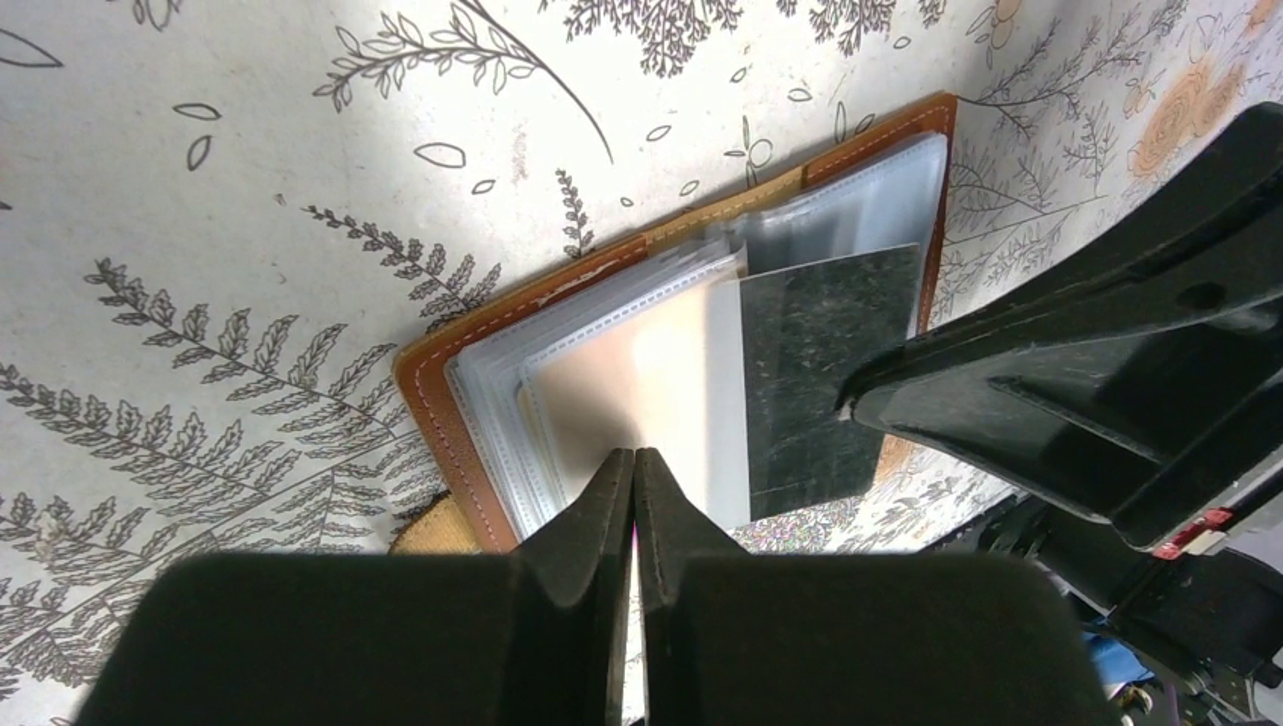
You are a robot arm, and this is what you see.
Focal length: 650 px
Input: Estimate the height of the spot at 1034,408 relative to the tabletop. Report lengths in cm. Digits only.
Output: 5.7
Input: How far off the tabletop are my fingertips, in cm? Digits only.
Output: 1.7
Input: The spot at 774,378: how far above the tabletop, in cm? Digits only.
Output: 1.7
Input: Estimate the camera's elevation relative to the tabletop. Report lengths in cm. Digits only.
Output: 10.8
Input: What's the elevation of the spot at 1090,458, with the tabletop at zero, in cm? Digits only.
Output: 7.0
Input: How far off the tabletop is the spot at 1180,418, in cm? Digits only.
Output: 8.1
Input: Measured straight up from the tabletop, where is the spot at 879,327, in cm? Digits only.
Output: 2.5
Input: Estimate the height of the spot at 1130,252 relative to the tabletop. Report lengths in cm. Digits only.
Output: 5.3
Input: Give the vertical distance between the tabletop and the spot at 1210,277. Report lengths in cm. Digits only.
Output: 7.1
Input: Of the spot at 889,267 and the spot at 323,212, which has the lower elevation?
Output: spot at 323,212
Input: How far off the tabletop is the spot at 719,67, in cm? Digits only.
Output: 0.0
